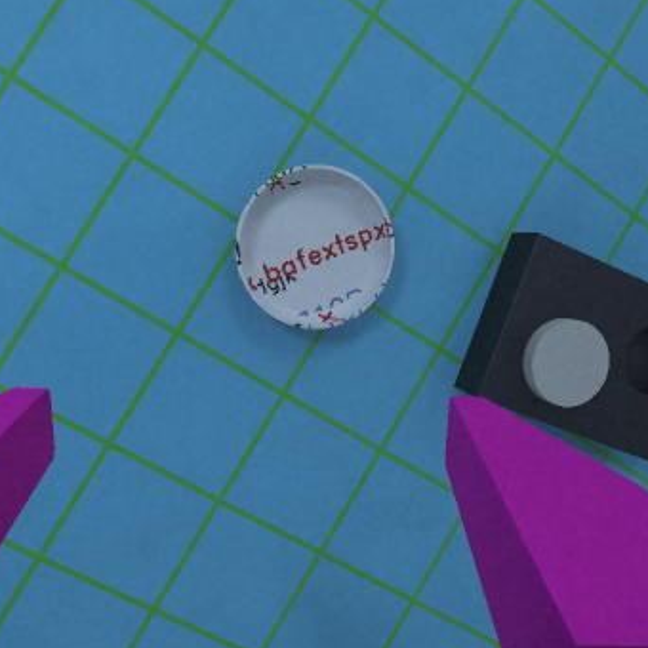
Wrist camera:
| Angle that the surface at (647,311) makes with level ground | 0 deg |
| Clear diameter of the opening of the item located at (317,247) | 5 cm |
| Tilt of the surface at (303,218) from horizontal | 0 deg |
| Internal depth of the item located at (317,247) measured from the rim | 1 cm |
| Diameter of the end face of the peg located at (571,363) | 3 cm |
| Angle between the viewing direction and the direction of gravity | 17 deg |
